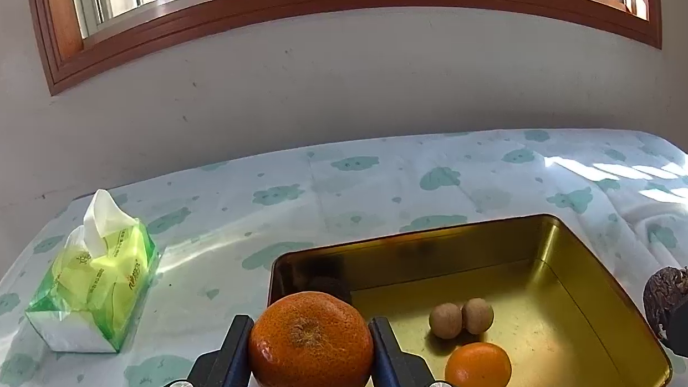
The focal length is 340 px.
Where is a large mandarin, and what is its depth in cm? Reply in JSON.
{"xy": [311, 352], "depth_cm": 9.4}
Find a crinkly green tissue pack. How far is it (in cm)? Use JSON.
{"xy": [95, 299], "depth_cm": 23.5}
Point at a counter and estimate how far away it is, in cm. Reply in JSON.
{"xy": [363, 188], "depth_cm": 40.9}
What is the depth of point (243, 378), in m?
0.10
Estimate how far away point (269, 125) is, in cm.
64.0
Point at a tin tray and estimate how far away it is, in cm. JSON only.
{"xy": [602, 268], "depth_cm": 17.4}
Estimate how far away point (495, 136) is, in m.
0.50
